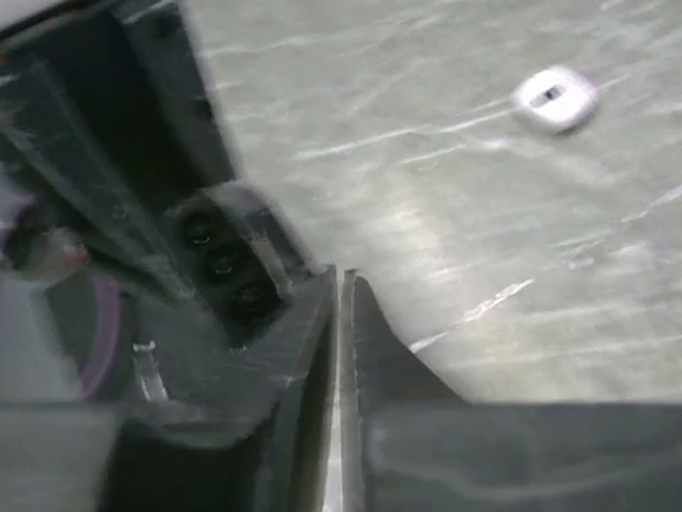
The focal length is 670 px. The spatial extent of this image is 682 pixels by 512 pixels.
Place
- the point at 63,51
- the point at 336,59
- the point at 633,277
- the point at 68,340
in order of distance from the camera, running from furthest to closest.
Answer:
the point at 336,59
the point at 68,340
the point at 633,277
the point at 63,51

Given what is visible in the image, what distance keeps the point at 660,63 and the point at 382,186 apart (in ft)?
0.84

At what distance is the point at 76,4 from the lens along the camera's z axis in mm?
223

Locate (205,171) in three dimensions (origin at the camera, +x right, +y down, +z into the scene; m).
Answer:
(-0.050, -0.031, 0.244)

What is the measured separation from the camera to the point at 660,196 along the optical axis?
0.49 m

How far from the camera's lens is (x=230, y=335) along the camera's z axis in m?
0.24

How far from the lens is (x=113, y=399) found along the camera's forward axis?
508mm

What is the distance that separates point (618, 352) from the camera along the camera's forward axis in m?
0.45

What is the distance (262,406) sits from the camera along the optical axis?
8.0 centimetres

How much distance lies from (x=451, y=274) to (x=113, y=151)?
0.31 metres

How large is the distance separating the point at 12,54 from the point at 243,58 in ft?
1.44

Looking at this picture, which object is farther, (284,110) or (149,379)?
(284,110)

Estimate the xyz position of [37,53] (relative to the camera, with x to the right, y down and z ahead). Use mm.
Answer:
(-99, -66, 214)

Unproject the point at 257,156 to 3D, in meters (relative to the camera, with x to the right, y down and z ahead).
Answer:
(-0.073, -0.088, 0.581)

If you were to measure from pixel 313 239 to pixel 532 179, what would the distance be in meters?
0.18

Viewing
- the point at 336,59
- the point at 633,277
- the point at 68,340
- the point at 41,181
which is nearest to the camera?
the point at 41,181

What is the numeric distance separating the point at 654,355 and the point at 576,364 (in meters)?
0.05

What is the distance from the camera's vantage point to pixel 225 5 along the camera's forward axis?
2.187ft

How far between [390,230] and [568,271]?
0.451ft

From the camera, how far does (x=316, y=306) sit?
124 mm

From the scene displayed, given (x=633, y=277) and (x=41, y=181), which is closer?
(x=41, y=181)

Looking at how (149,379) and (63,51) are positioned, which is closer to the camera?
(63,51)

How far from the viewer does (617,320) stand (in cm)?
46.0
